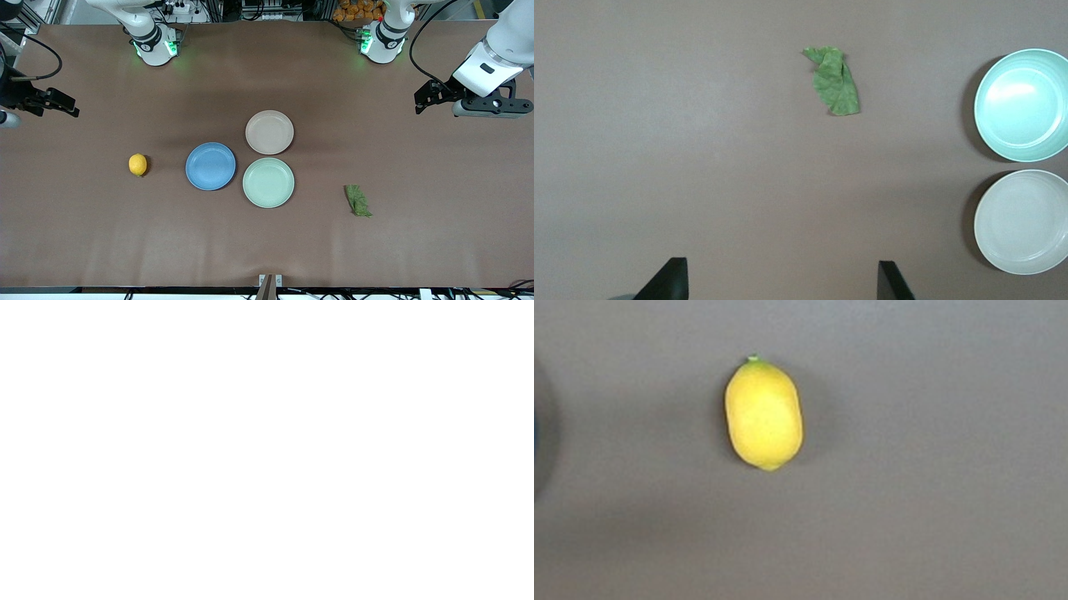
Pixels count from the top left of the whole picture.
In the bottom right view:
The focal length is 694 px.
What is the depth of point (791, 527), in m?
0.607
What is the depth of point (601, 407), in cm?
59.5
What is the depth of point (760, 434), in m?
0.534
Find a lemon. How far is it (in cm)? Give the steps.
Pixel: (764, 411)
Endpoints: (763, 361), (763, 470)
Apparent size = 470 − 361 = 109 px
Actual size ≈ 8.6 cm
Depth = focal length × actual size / apparent size = 694 × 8.6 / 109 = 54.8 cm
